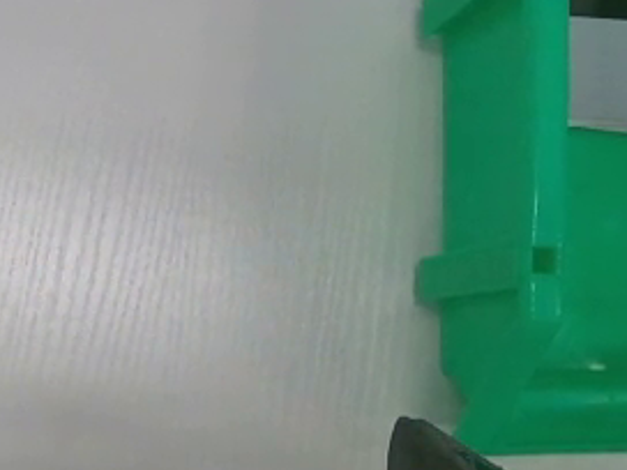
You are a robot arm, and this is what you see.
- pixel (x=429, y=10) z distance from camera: 31.7 cm.
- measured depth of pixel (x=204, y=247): 29.6 cm.
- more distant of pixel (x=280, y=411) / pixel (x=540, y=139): Pixel (x=280, y=411).
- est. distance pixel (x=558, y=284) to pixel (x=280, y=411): 10.2 cm.
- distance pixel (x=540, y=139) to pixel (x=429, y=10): 9.0 cm.
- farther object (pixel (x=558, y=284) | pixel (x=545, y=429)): Pixel (x=545, y=429).
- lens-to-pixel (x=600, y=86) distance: 33.5 cm.
